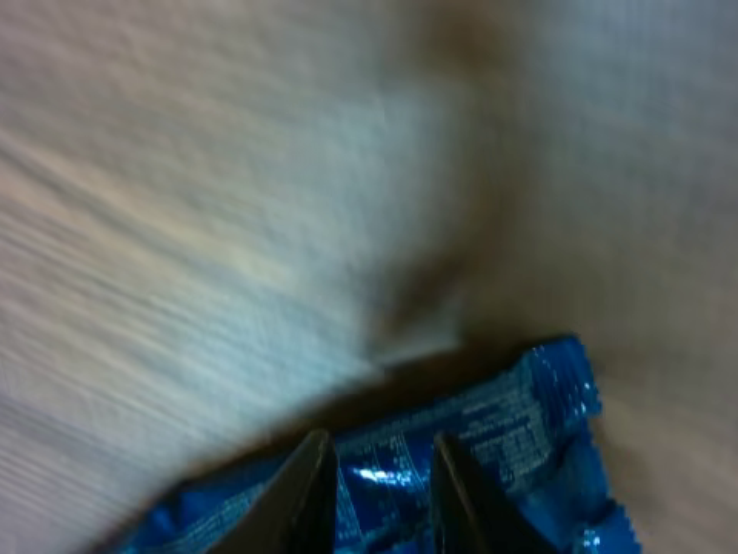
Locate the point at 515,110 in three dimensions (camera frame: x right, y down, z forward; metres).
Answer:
(0.027, -0.030, 0.089)

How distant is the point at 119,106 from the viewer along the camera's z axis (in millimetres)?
103

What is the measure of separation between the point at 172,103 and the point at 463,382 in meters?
0.084

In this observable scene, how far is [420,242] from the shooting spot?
101 mm

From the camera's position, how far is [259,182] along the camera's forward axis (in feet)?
0.338

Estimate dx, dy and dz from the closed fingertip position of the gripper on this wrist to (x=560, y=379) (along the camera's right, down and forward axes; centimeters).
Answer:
(3.7, -1.3, 0.6)

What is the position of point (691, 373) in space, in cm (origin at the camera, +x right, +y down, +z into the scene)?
(6.6, 2.0, 10.1)

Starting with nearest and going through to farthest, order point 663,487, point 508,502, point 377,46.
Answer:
1. point 508,502
2. point 377,46
3. point 663,487

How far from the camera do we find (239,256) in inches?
4.32

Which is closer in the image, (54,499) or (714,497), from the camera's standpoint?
(714,497)

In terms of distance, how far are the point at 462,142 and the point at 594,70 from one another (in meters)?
0.025

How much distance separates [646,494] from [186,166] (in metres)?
0.126

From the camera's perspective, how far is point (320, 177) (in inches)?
3.95

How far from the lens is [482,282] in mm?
102

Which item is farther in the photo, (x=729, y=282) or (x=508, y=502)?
(x=729, y=282)

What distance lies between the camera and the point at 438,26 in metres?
0.087

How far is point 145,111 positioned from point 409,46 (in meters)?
0.055

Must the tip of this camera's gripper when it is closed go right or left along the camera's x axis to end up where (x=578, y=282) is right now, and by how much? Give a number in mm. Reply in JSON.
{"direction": "right", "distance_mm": 40}

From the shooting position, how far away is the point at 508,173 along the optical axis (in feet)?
0.307

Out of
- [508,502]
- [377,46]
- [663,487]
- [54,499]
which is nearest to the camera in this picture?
[508,502]

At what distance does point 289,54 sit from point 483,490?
0.266ft

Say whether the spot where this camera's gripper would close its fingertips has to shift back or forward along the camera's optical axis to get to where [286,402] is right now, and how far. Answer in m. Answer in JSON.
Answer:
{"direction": "forward", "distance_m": 0.026}

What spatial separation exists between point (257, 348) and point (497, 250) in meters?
0.059

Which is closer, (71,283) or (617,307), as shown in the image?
(617,307)

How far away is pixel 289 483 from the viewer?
0.072m

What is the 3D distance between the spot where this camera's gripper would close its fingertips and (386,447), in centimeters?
1.2

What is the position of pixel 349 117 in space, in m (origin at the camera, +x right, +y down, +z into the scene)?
(-0.004, -0.030, 0.095)
